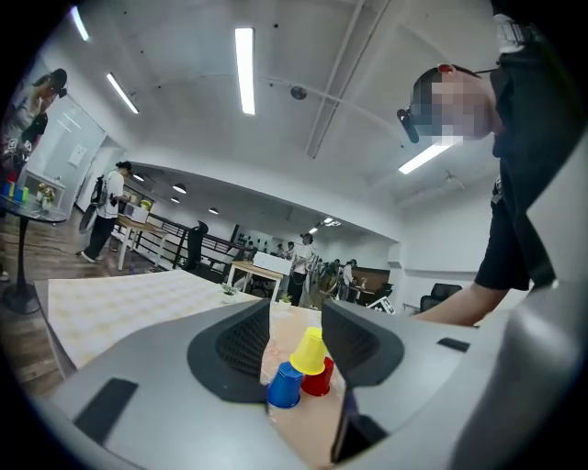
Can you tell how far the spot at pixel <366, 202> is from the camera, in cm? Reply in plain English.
Looking through the camera, the spot at pixel <366, 202> is about 310.1 cm away.
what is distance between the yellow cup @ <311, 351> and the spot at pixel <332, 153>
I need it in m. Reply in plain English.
The distance from the yellow cup @ <311, 351> to the spot at pixel <332, 153> is 3.426 m.
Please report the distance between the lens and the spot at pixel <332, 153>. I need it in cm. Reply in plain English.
The range from the camera to the spot at pixel <332, 153> is 284.0 cm.
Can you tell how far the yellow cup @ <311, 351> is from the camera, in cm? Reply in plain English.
The distance from the camera to the yellow cup @ <311, 351> is 21.3 cm.
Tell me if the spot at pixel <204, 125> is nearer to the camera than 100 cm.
No.
